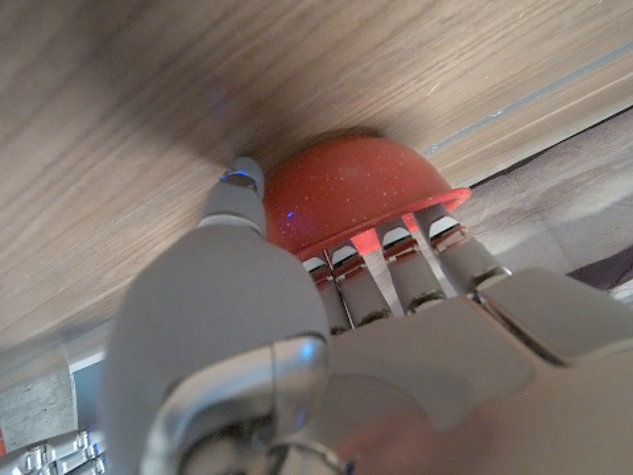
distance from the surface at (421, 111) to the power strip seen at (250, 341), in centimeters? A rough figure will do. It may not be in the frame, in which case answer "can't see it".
can't see it
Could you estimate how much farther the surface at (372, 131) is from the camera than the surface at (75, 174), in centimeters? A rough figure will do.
Roughly 6 centimetres.
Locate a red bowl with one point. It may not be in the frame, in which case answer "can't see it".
(347, 178)
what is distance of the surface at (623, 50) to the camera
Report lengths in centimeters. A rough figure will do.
Roughly 21 centimetres.
